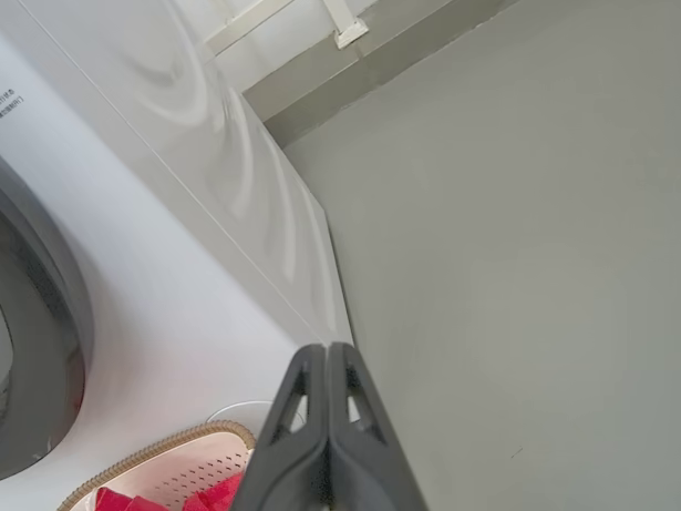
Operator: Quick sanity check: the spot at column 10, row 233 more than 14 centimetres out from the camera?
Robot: yes
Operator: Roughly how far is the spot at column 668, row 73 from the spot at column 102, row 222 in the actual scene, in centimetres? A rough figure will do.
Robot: approx. 70 centimetres
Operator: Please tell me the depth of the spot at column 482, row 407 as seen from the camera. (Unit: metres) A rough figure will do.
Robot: approx. 0.54 metres
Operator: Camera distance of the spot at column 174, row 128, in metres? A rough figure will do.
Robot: approx. 0.49 metres
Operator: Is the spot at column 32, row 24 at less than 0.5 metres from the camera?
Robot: yes
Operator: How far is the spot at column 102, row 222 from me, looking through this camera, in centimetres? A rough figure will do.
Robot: approx. 39 centimetres
